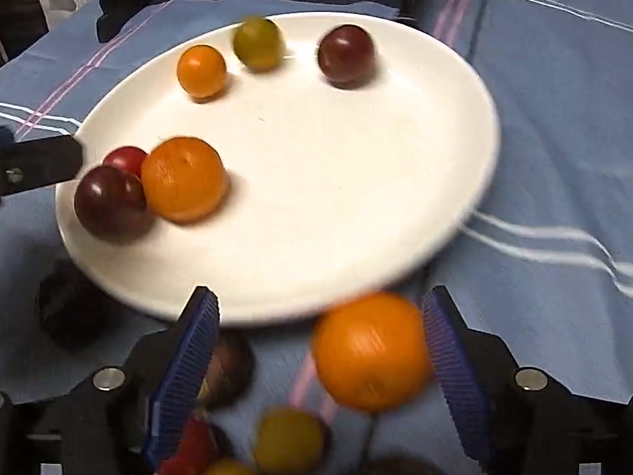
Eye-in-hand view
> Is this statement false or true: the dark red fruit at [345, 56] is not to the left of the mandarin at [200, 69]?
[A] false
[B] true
[B]
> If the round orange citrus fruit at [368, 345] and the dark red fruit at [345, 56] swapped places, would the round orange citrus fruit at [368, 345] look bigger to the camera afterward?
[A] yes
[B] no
[B]
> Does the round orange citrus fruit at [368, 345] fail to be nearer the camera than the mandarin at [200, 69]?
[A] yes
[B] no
[B]
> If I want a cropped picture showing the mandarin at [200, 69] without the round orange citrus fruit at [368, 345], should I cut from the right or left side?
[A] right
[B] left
[A]
